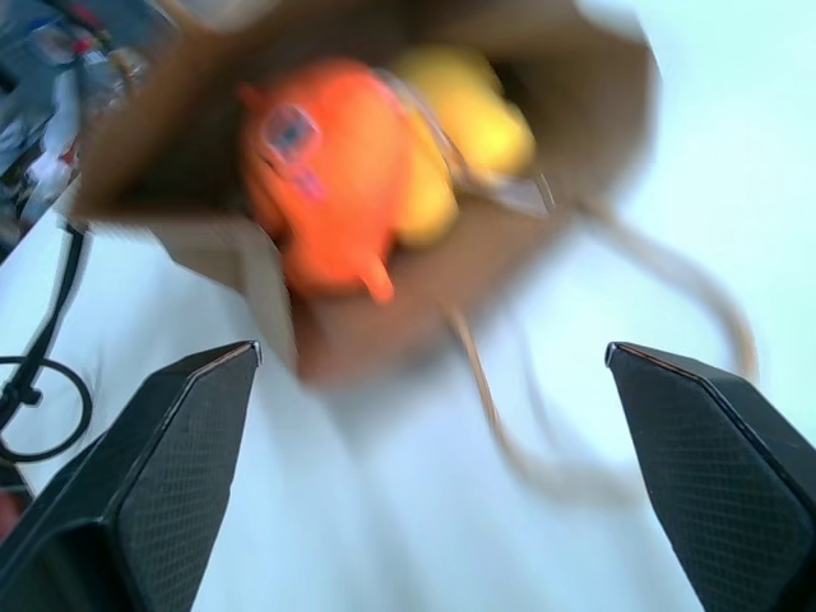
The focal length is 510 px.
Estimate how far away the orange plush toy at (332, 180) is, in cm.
20.0
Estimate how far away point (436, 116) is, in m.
0.215
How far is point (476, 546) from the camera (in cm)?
17.9
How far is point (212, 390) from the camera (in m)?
0.079
